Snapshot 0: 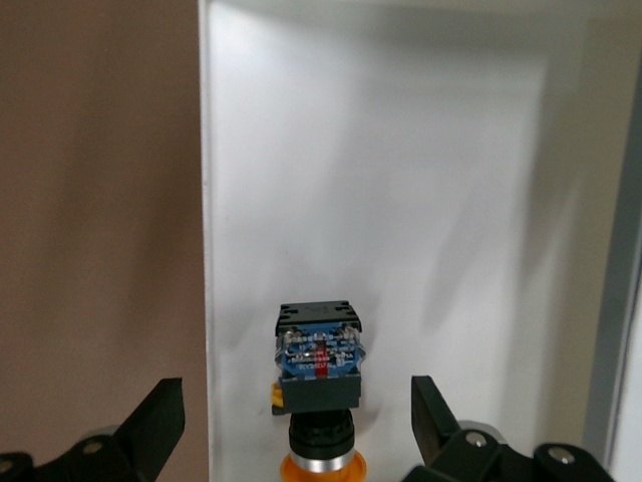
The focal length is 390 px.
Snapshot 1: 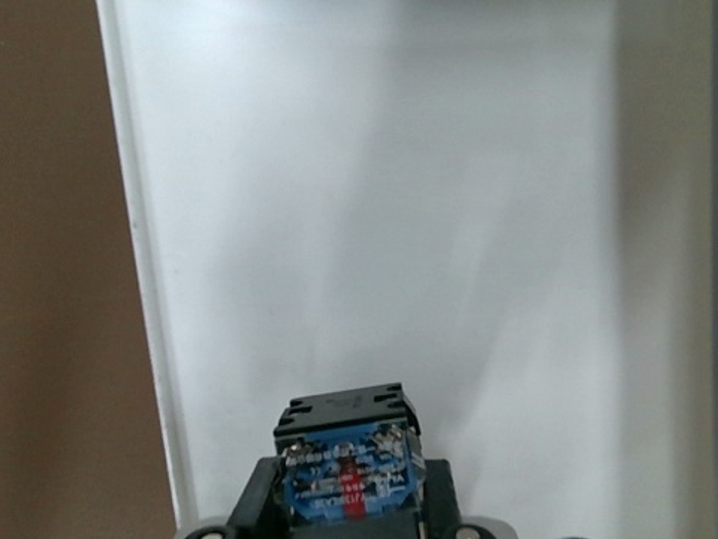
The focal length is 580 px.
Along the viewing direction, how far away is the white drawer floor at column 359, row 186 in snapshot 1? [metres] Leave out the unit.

0.186

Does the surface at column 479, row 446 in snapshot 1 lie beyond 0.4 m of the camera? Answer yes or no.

No.

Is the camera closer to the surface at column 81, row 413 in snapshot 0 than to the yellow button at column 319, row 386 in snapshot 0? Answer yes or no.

No.

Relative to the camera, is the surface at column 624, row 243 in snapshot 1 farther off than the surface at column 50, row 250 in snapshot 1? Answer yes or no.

No.

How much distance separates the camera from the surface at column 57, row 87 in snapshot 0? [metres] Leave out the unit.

0.355

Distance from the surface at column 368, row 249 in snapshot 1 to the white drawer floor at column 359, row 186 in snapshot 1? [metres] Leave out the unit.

0.020

